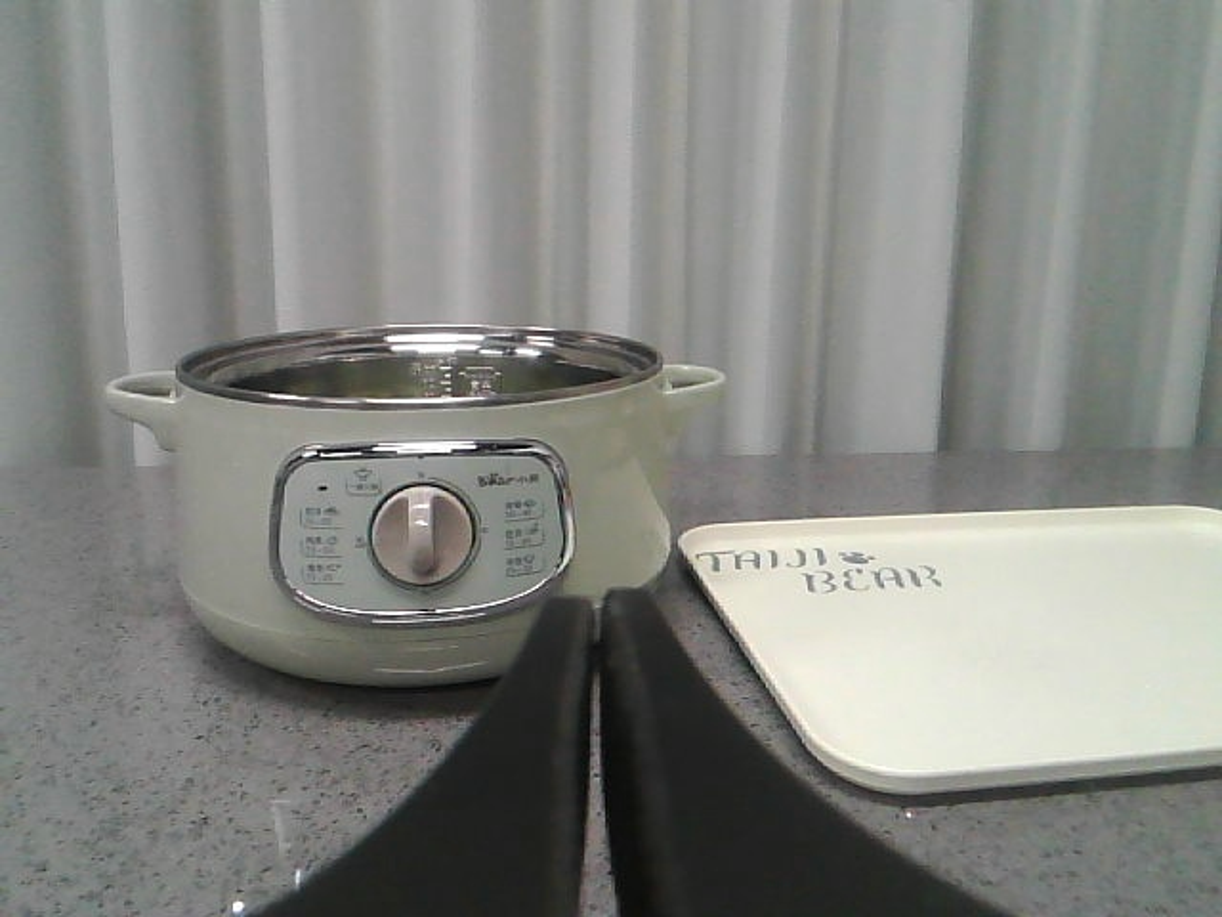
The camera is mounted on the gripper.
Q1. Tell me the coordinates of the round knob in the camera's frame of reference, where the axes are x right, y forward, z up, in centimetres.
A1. (-6.2, 35.5, -4.4)

